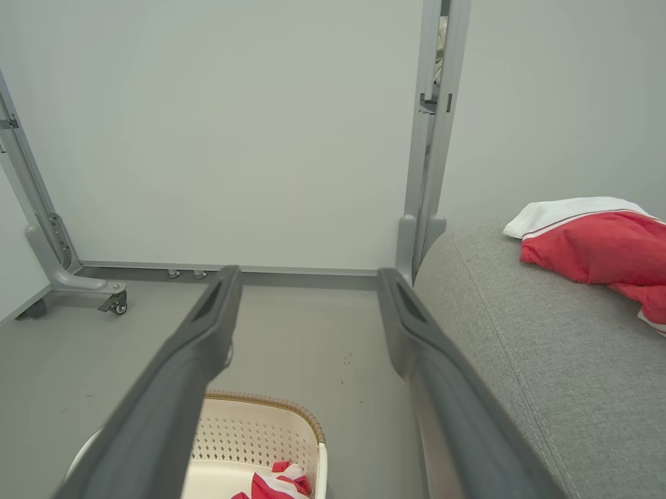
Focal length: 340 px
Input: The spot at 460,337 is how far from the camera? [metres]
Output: 0.390 metres
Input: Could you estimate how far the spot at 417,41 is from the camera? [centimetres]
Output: 66.3 centimetres
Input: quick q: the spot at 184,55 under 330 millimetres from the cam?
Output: No
